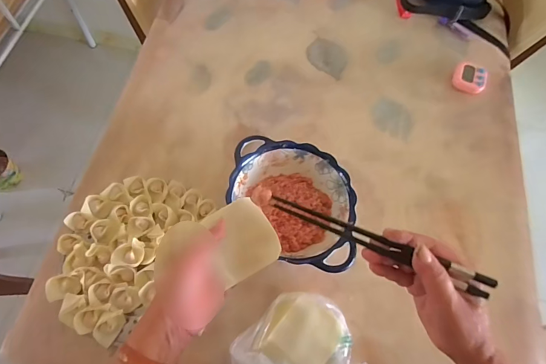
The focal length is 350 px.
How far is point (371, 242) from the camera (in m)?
0.344
